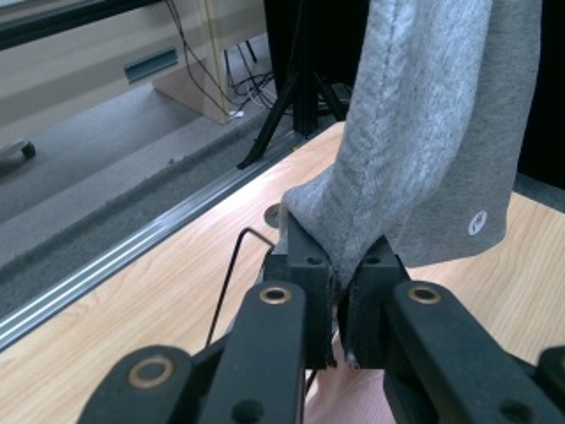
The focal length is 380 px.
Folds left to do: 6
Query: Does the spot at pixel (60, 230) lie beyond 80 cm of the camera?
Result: yes
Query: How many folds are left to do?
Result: 6 folds
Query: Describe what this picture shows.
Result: A black two-jawed gripper is pinching a piece of grey fabric above a light wood surface, with a carpeted floor and some cables in the background.
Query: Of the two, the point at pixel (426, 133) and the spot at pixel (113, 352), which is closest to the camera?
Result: the point at pixel (426, 133)
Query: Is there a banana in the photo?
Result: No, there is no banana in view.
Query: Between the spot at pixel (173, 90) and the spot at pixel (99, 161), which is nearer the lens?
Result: the spot at pixel (99, 161)
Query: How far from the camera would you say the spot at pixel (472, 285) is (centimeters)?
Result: ~43.5 cm
